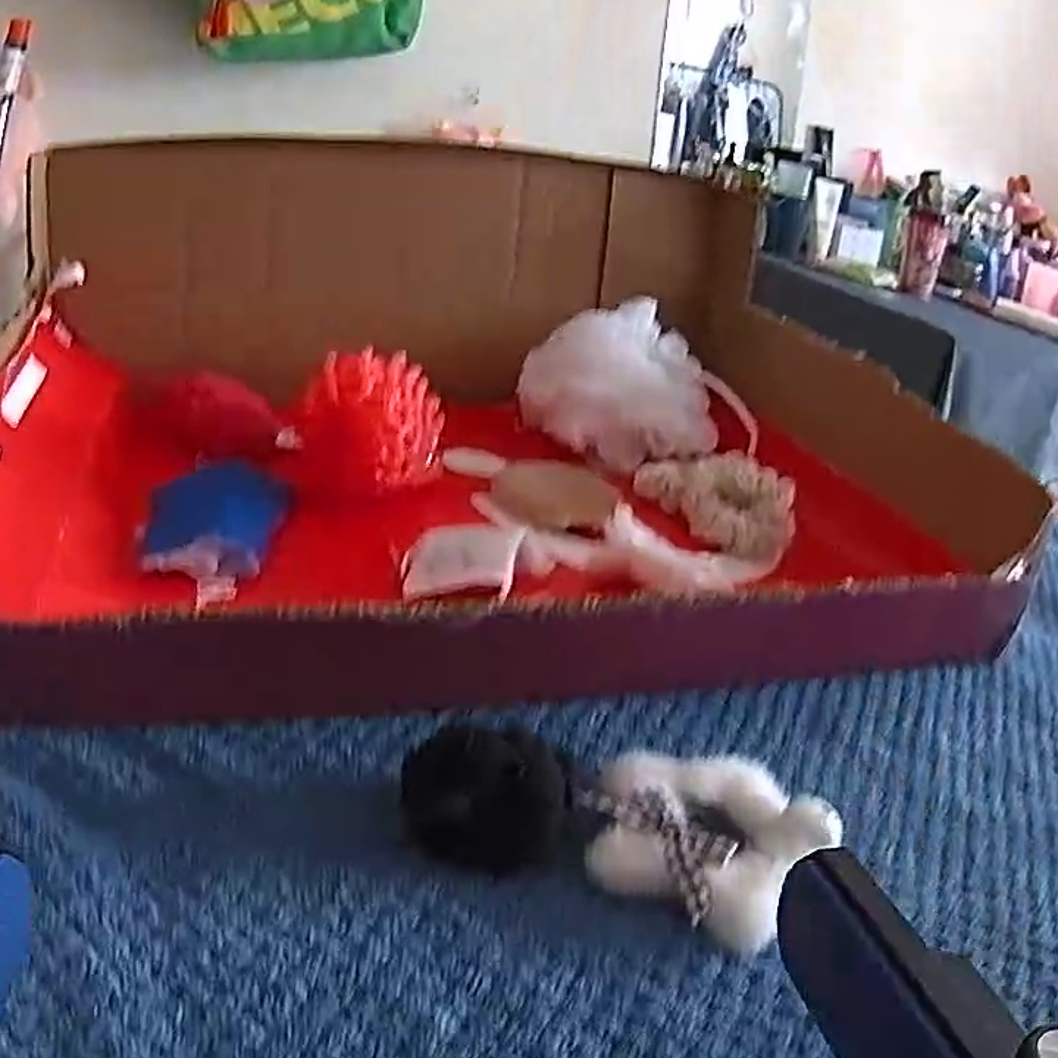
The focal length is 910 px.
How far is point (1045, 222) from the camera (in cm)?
142.1
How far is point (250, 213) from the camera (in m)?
0.394
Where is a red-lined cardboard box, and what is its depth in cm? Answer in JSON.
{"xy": [241, 257], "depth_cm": 40.4}
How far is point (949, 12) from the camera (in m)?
1.294
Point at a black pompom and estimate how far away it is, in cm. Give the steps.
Location: (485, 795)
Endpoints: (400, 794), (569, 804)
Size in the image = sqrt((569 - 400)^2 + (804 - 794)^2) = 169 px
Real size: about 3.6 cm
Depth = focal length * real size / size in the image = 910 * 3.6 / 169 = 19.4 cm
